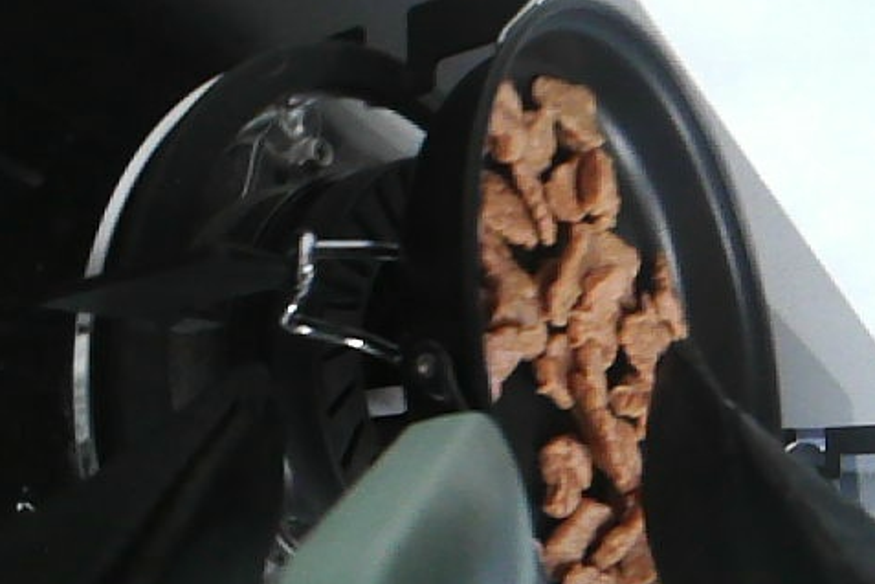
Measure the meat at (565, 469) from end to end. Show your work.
Real span ≈ 1.8 cm
Opposite edges: (565, 436), (565, 516)
Apparent span = 516 - 436 = 80 px
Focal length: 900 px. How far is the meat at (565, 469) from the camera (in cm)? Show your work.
Distance from the camera = focal length * real span / apparent span = 900 * 1.8 / 80 = 20.2 cm
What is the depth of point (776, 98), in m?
0.563
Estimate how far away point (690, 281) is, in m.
0.287
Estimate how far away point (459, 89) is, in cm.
18.2
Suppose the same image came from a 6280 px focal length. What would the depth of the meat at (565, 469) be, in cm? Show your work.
Distance from the camera = focal length * real span / apparent span = 6280 * 1.8 / 80 = 141.3 cm
